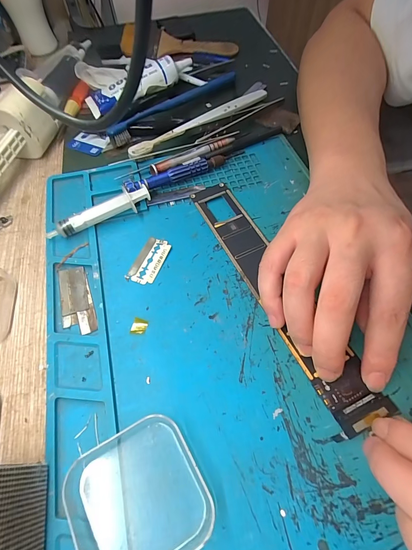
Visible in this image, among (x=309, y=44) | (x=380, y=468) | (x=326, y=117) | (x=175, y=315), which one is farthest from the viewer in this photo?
(x=309, y=44)

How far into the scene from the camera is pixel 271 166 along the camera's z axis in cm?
28.4

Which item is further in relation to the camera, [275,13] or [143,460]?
[275,13]

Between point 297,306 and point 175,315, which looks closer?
point 297,306

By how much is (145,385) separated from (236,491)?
0.252ft

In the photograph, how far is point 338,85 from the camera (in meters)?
0.261

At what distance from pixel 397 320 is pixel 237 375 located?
0.098 meters

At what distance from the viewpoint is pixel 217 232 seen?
0.240 meters

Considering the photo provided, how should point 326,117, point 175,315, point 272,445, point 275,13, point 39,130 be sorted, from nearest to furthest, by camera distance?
1. point 272,445
2. point 175,315
3. point 326,117
4. point 39,130
5. point 275,13

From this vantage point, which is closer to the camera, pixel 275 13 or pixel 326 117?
pixel 326 117

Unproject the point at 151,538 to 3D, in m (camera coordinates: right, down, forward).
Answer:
(-0.027, 0.131, 0.141)

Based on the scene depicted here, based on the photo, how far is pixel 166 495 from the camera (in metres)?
0.152

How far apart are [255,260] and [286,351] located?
0.237 feet

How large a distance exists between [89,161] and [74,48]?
0.642 feet

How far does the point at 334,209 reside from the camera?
18.2 cm

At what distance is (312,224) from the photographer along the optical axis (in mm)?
181

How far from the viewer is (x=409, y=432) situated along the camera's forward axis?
143mm

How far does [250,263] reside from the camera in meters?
0.224

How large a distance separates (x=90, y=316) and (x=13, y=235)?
120mm

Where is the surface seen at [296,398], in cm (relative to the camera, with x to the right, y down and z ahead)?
(5.6, 7.6, 17.7)

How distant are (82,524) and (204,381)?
0.095 metres

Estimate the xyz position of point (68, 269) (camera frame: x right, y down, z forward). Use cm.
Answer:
(-10.8, -0.5, 22.3)

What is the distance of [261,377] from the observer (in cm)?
18.3
